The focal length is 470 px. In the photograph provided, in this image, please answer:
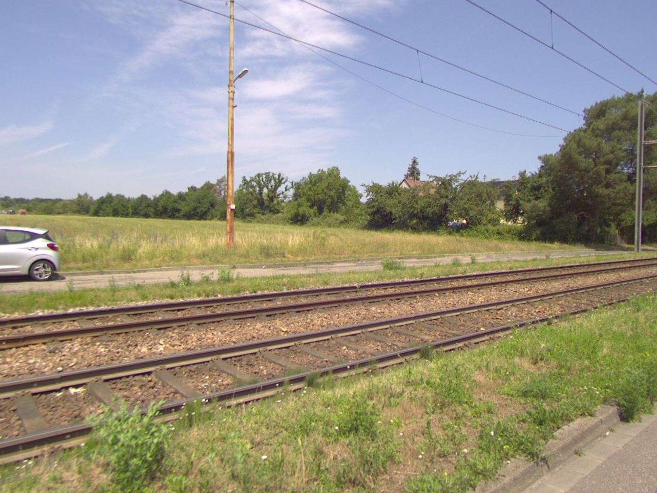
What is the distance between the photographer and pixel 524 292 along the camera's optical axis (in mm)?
13075

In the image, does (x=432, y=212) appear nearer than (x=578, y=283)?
No

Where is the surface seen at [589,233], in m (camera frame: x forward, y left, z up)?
(47.67, -25.79, 1.23)

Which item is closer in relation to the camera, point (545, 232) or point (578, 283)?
point (578, 283)

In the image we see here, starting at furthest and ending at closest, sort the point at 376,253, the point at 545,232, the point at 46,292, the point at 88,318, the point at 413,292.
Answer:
the point at 545,232, the point at 376,253, the point at 413,292, the point at 46,292, the point at 88,318

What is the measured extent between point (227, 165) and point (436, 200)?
3981 centimetres

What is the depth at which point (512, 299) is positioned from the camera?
1127cm

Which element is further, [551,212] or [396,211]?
[396,211]

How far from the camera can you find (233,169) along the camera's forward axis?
21.1 meters

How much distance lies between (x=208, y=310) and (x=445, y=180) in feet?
172

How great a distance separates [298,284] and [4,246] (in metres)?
7.94

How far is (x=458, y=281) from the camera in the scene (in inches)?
607

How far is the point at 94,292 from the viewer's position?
980 cm

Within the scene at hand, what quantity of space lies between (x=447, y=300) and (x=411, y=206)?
52.7 metres

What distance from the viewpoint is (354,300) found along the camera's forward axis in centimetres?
1068

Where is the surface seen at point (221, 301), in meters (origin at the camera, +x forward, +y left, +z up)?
(10.15, 2.30, -1.13)

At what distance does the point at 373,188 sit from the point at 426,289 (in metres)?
55.2

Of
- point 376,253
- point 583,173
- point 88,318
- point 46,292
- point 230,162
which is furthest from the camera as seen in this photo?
point 583,173

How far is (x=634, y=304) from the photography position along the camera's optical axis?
29.5 ft

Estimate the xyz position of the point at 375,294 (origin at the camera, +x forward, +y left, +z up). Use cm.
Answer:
(1110, -108, -107)

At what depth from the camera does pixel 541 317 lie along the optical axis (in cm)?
894

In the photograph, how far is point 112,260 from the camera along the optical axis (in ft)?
55.7

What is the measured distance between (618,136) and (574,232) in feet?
32.6
